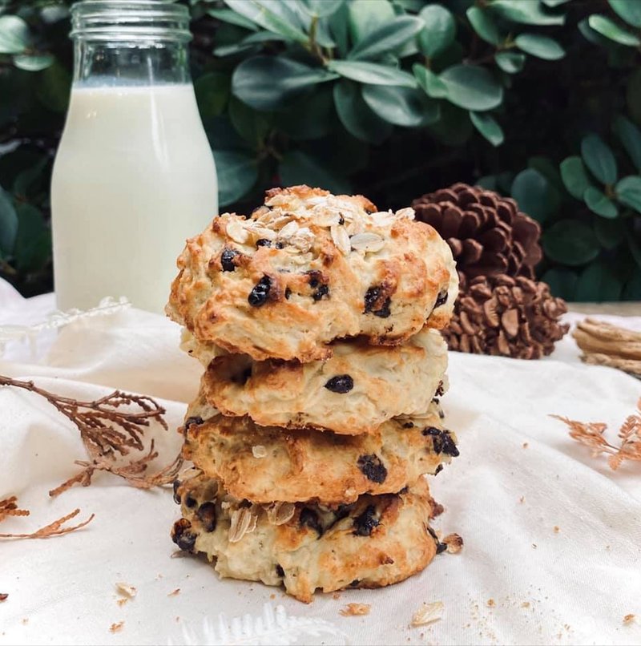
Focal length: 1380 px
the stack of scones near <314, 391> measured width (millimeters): 69
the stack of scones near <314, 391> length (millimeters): 120
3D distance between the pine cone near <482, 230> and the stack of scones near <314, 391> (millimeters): 236
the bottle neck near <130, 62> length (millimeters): 47
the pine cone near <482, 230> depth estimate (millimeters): 609
